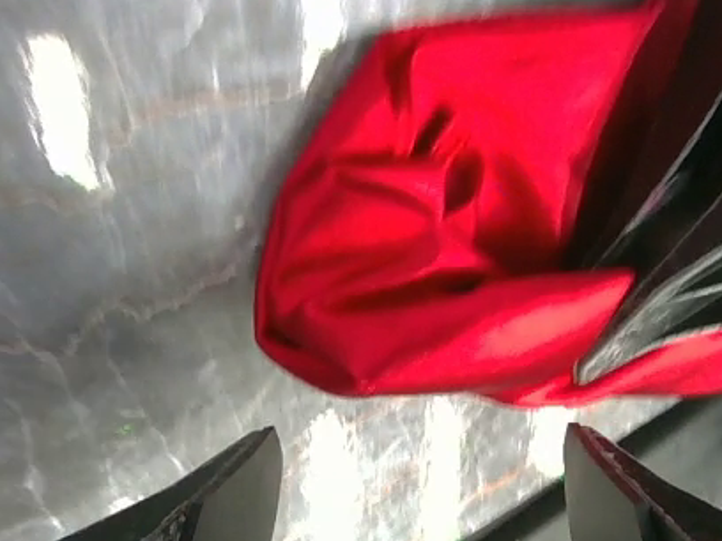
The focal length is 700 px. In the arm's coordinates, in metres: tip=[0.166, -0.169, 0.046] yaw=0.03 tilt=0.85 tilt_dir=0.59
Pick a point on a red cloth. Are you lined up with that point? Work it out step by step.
Red cloth: pixel (414, 280)
Going straight down, the gripper lands at: (306, 374)
Gap right in the image ≈ 0.020 m
Gap up in the image ≈ 0.025 m
Image right, in the arm's axes = (cos(yaw), sin(yaw)) = (cos(0.03), sin(0.03)) = (1.000, 0.030)
Image up, in the arm's axes = (-sin(yaw), cos(yaw)) = (-0.030, 1.000)
Move = gap right · image right + gap up · image up = 0.020 · (1.000, 0.030) + 0.025 · (-0.030, 1.000) = (0.019, 0.026) m
Target = tip + move = (0.166, -0.169) + (0.019, 0.026) = (0.185, -0.143) m
Distance to move = √(0.019² + 0.026²) = 0.032 m
Lined up (within 0.02 m)? 0.032 ≥ 0.02, so no
